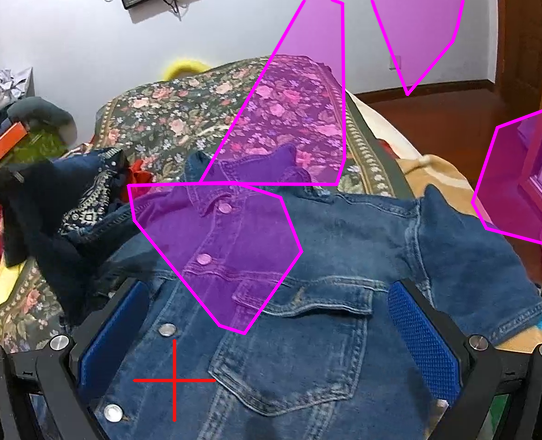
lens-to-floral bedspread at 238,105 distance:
0.648 m
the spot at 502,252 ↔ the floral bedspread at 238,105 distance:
0.617 m
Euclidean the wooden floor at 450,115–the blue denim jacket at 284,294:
1.743 m
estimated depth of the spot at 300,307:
0.248 m
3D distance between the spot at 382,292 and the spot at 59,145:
2.036 m
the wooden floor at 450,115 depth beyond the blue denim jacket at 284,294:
1.146 m
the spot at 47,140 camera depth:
1.353 m
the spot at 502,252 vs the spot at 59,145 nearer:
the spot at 502,252
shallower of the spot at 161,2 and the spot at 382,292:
the spot at 382,292
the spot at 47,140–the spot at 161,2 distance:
1.107 m
